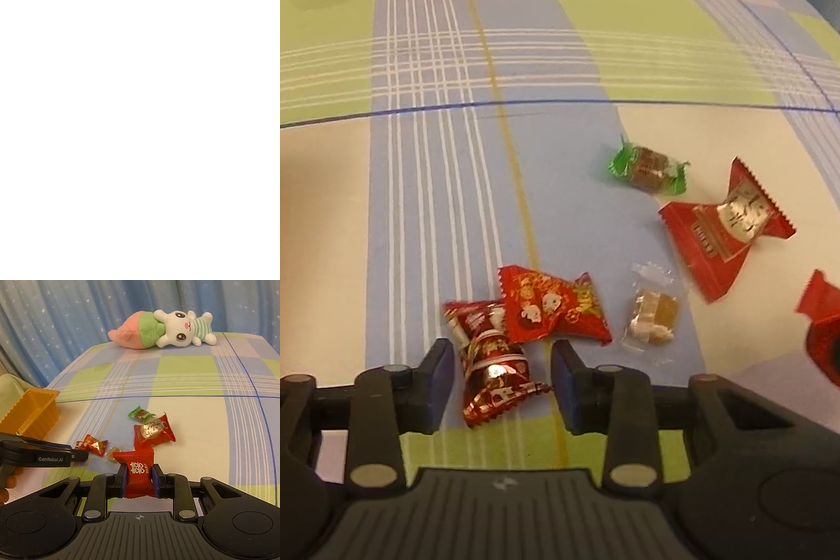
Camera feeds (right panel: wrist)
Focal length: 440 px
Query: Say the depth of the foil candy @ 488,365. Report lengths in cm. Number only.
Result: 16.5
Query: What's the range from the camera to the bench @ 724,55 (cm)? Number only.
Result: 31.6
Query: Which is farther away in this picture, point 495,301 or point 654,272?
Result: point 654,272
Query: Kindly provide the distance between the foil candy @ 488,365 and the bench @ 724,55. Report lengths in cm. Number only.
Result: 31.1
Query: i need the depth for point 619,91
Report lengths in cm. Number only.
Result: 26.7
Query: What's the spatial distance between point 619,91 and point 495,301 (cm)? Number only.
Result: 17.0
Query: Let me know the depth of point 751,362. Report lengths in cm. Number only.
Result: 19.9
